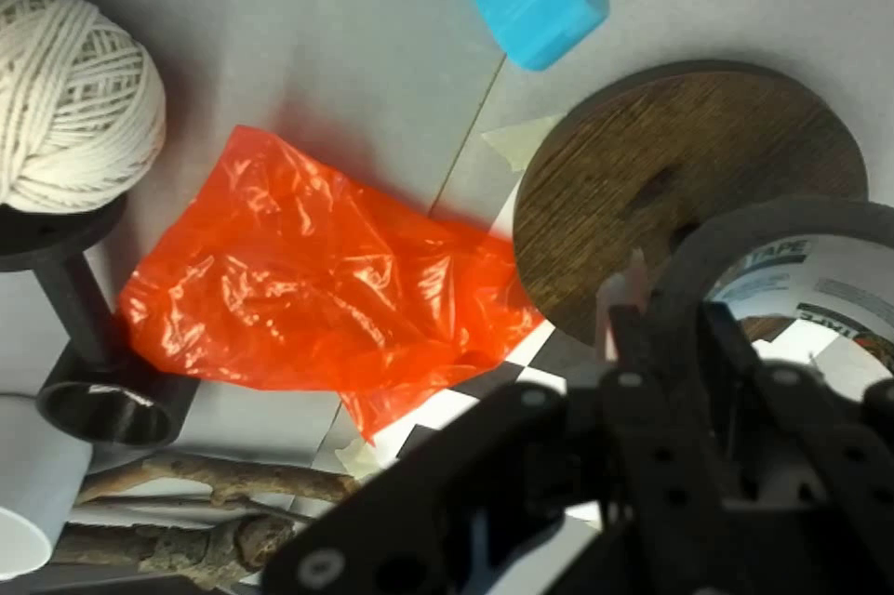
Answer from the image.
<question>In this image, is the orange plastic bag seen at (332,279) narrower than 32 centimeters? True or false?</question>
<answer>True.</answer>
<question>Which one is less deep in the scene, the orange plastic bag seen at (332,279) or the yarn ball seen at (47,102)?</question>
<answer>The yarn ball.</answer>
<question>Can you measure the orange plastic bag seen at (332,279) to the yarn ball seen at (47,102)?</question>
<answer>Approx. 5.5 inches.</answer>
